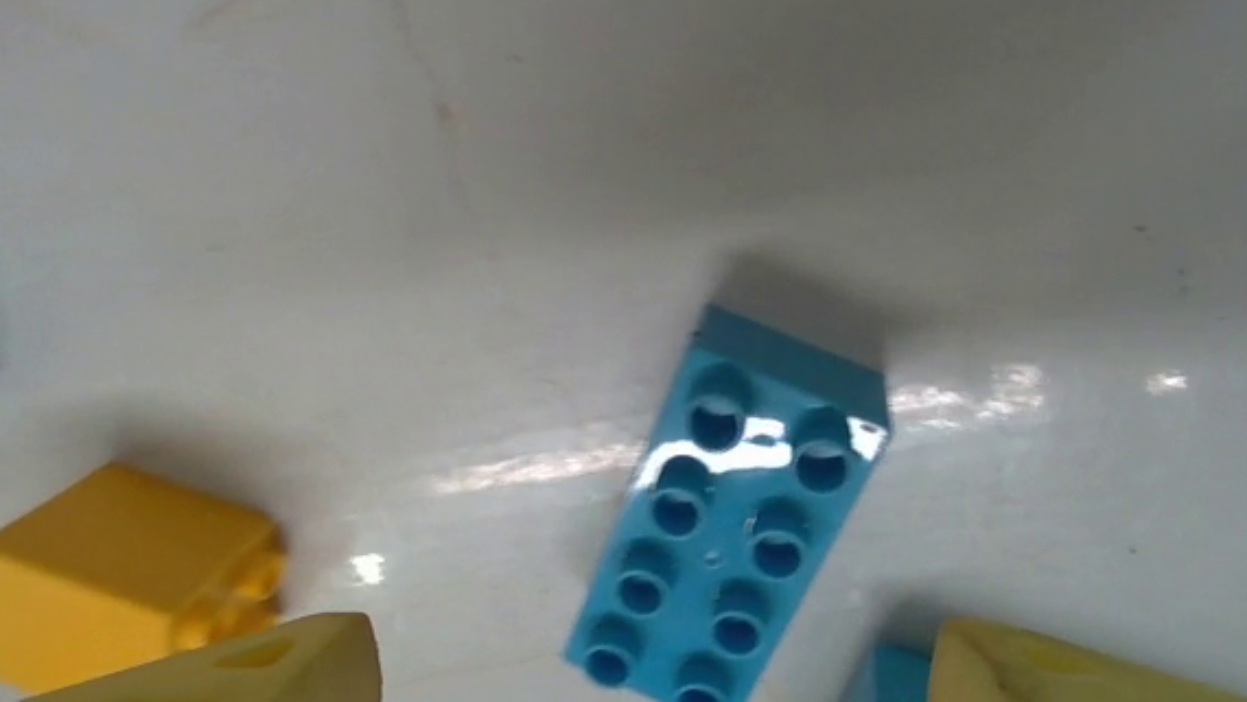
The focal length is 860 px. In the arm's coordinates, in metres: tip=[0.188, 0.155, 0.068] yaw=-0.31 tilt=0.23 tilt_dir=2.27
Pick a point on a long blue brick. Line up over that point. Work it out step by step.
Long blue brick: pixel (731, 523)
Going straight down, the gripper lands at: (704, 499)
Error right in the image ≈ 0.004 m
Error up in the image ≈ -0.005 m
Image right, in the arm's axes = (cos(yaw), sin(yaw)) = (cos(-0.31), sin(-0.31)) = (0.952, -0.305)
Image up, in the arm's axes = (-sin(yaw), cos(yaw)) = (0.305, 0.952)
Move = error right * image right + error up * image up = 0.004 * (0.952, -0.305) + (-0.005) * (0.305, 0.952) = (0.002, -0.006) m
New position = tip + move = (0.188, 0.155) + (0.002, -0.006) = (0.190, 0.149) m
Distance to move = sqrt(0.002^2 + (-0.006)^2) = 0.006 m
Lined up to begin with (within 0.02 m)? 0.006 < 0.02, so yes
